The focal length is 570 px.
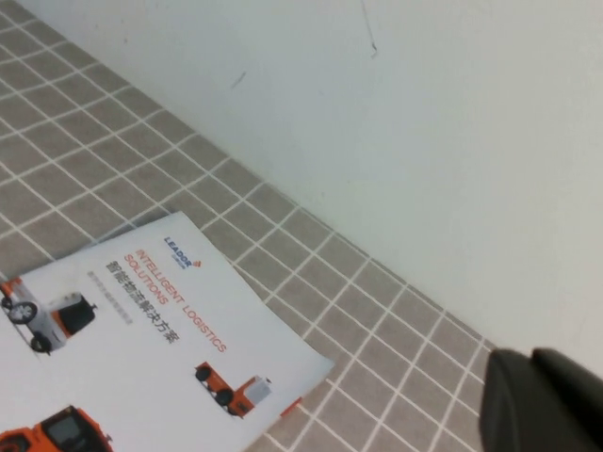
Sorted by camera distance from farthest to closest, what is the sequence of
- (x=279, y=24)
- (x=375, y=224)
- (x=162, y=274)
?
1. (x=375, y=224)
2. (x=279, y=24)
3. (x=162, y=274)

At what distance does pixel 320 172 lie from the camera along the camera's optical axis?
23.56 inches

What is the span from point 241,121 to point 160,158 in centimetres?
9.5

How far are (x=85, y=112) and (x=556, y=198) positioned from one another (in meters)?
0.464

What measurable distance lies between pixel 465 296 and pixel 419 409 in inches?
5.38

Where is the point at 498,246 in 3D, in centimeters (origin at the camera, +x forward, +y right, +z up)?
(54.0, 18.7, -0.8)

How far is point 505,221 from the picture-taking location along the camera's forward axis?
1.718ft

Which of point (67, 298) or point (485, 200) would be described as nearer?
point (67, 298)

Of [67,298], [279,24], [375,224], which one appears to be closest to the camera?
[67,298]

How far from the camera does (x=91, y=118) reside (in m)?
0.596

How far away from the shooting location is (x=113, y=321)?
0.448m

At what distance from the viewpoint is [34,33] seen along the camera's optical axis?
2.145 feet

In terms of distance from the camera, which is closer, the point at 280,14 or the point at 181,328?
the point at 181,328

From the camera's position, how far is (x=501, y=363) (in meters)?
0.108

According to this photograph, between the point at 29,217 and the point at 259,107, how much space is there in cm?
24.7

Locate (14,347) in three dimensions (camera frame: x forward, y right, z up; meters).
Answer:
(0.405, -0.200, -0.077)

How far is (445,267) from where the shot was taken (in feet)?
1.910

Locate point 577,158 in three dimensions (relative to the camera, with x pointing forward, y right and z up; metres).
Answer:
(0.464, 0.223, 0.064)

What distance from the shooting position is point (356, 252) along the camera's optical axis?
616 millimetres

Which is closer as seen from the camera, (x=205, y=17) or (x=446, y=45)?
(x=446, y=45)

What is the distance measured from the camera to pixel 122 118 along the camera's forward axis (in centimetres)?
61.4

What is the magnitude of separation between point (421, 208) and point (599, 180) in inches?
6.13

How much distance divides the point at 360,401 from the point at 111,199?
29.0cm
